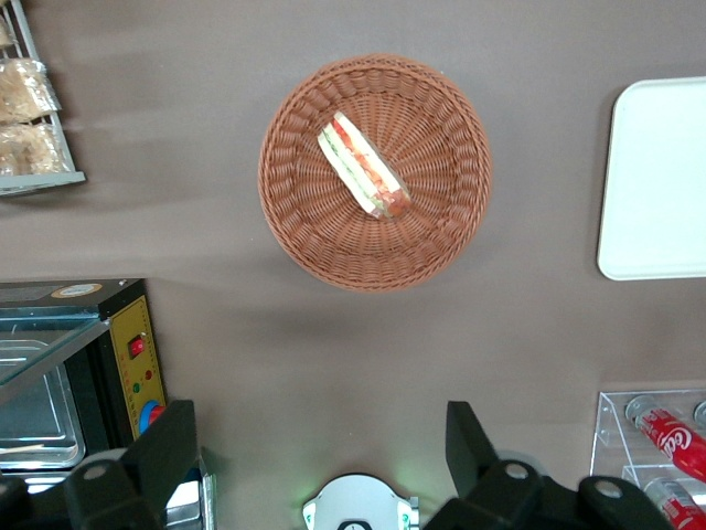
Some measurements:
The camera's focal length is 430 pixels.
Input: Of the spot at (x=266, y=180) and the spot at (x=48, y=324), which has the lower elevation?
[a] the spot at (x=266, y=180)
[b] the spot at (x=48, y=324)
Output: [a]
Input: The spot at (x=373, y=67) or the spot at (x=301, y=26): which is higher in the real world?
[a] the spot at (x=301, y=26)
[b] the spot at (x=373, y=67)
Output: [b]
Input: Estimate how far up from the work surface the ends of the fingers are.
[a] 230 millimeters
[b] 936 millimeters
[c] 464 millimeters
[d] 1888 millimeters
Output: [c]
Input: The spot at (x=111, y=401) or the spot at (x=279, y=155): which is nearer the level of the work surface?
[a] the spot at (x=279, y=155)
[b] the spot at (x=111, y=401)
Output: [a]
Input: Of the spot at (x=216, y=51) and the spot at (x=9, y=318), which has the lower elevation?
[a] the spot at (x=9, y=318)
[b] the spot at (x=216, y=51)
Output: [b]
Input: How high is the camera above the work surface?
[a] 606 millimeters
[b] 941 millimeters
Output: [a]
